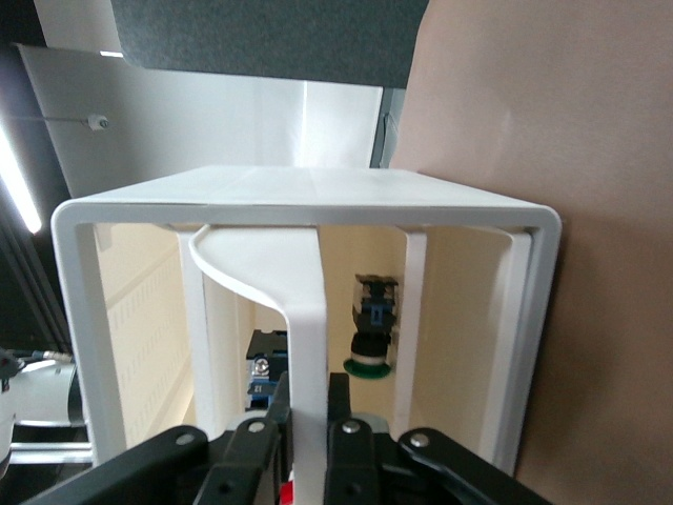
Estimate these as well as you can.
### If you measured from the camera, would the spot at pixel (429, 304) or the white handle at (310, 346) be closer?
The white handle at (310, 346) is nearer the lens.

